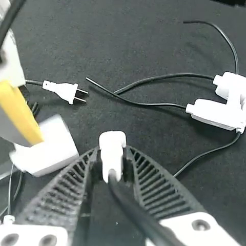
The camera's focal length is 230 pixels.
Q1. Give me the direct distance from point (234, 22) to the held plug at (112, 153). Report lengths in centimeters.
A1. 32.1 centimeters

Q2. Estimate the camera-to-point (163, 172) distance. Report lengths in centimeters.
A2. 10.8 centimeters

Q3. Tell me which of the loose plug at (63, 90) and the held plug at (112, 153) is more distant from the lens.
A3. The loose plug

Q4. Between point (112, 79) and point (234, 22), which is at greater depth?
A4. Point (234, 22)

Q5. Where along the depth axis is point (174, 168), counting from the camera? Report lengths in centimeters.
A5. 24.1 centimeters

